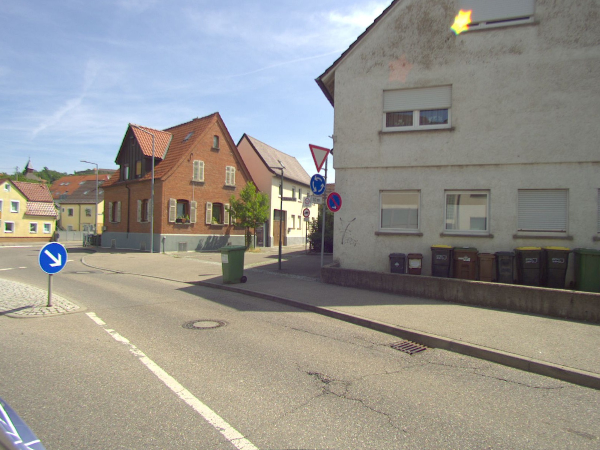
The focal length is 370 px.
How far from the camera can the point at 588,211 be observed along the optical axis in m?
9.86

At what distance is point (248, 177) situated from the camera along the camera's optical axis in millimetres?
29208

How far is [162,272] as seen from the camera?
15.3 metres

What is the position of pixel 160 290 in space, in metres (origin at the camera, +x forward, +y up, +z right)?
(10.84, -1.83, -4.04)

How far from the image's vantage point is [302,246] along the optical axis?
37.4m

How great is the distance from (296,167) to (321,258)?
20911 millimetres

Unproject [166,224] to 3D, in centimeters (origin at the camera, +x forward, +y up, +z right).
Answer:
(2413, 4, -863)

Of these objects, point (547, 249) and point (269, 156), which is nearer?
point (547, 249)

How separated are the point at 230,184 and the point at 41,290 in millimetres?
18569

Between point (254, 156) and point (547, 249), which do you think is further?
point (254, 156)

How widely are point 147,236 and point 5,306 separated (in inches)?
714

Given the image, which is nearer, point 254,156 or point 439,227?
point 439,227

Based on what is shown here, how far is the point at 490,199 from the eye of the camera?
35.0 ft

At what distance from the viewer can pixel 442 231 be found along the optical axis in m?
10.9

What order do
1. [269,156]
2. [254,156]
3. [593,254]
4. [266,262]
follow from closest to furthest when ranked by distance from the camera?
[593,254] < [266,262] < [254,156] < [269,156]

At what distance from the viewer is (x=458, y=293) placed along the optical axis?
764 centimetres

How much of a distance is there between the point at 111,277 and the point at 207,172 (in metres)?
13.5

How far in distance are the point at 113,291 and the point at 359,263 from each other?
7.12m

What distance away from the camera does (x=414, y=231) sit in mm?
11279

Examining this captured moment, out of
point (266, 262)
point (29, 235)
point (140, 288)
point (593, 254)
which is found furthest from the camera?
point (29, 235)

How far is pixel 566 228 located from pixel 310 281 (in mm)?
7128

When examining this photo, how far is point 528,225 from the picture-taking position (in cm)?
1036

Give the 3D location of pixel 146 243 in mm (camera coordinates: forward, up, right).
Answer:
(24894, -1222, -10208)
